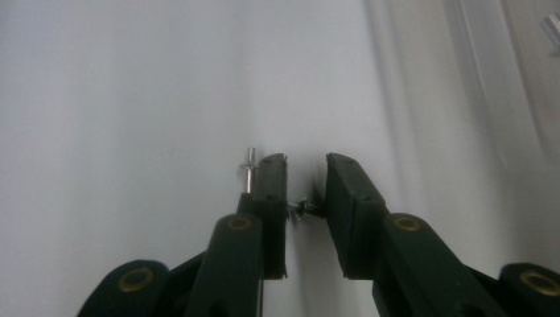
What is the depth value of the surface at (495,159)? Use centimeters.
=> Around 11.3 cm
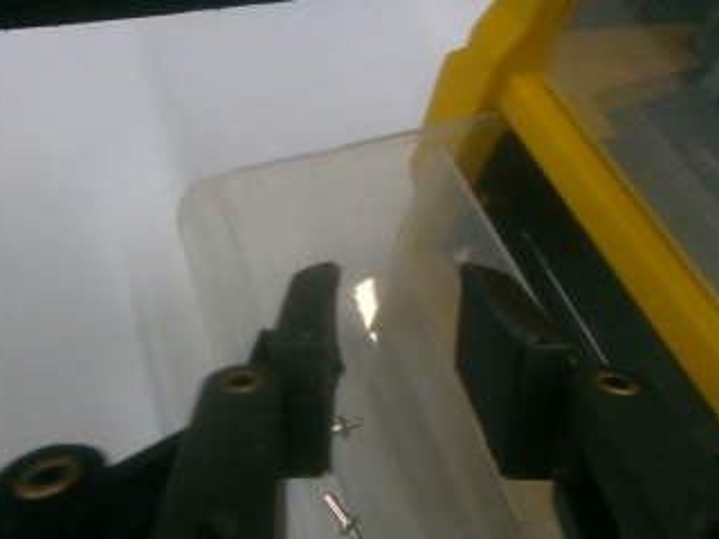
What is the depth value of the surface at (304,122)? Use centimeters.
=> Around 28.8 cm
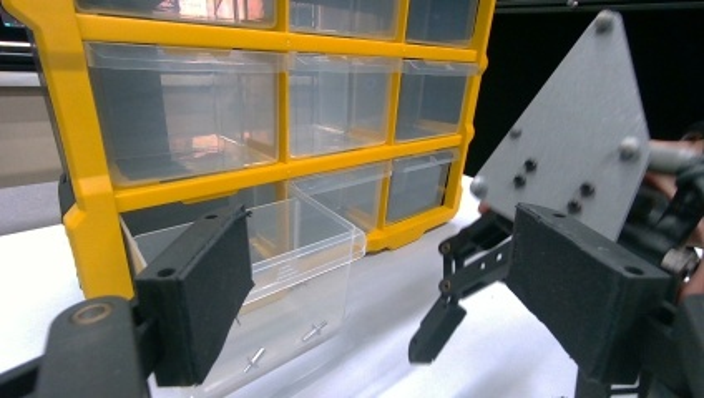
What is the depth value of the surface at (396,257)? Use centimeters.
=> Around 39.4 cm
